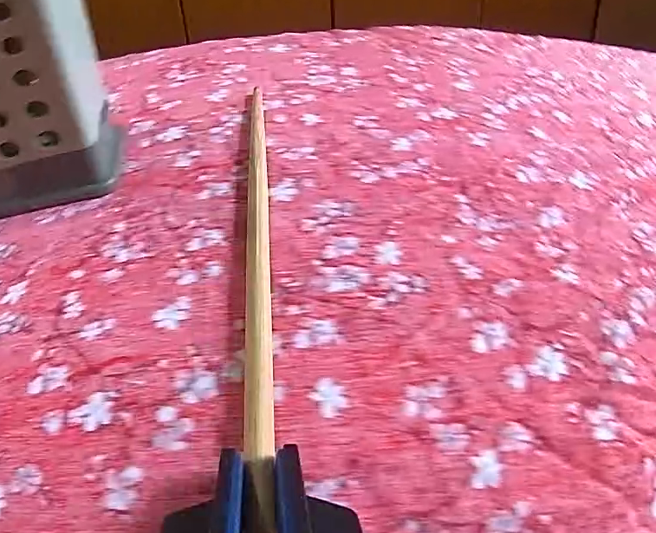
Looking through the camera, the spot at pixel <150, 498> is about 11.7 centimeters away.
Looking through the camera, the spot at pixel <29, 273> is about 17.2 centimeters away.
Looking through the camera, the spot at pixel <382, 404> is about 13.8 centimeters away.
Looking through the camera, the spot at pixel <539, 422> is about 13.3 centimeters away.
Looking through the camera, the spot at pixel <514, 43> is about 32.5 centimeters away.
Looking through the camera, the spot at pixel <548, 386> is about 14.1 centimeters away.
